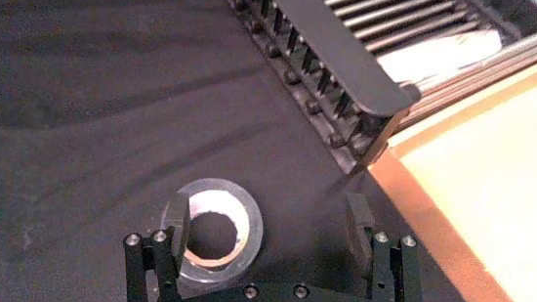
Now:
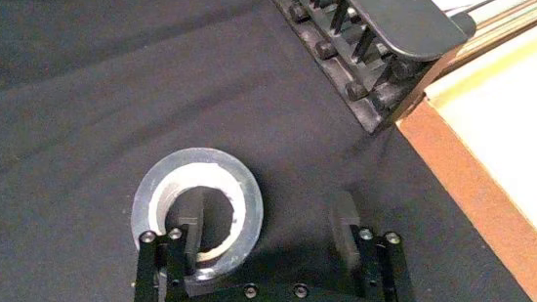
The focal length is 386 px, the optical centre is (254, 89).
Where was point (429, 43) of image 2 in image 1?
[385, 104]
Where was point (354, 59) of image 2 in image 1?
[335, 115]
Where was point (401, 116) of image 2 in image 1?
[371, 162]
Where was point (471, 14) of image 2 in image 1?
[418, 84]
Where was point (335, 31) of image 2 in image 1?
[320, 93]
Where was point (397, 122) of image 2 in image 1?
[369, 167]
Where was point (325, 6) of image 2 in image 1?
[313, 72]
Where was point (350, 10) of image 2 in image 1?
[331, 77]
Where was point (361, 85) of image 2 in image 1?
[340, 136]
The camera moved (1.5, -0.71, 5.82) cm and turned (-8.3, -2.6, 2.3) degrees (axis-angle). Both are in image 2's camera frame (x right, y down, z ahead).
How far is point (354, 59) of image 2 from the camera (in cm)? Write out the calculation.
In image 1: (335, 115)
Lens distortion: small
Corrected for the turn = (335, 115) rotated by (8.3, 2.6, -2.3) degrees = (353, 55)
Shift in y = 55 − 59 = -4 px, too small to triangulate
Depth ≈ 21.5 cm
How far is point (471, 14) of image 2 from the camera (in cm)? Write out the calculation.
In image 1: (418, 84)
Lens distortion: small
Corrected for the turn = (418, 84) rotated by (8.3, 2.6, -2.3) degrees = (440, 20)
Shift in x = 440 − 471 = -31 px
Pixels from centre = 440 − 254 = 186 px
Depth = (focal length × move right − pixels from centre × move ahead) / shift = (386 × 1.5 − 186 × 5.82) / (-31) = (579 − 1082.52) / (-31) = -503.52 / (-31) = 16.2 cm
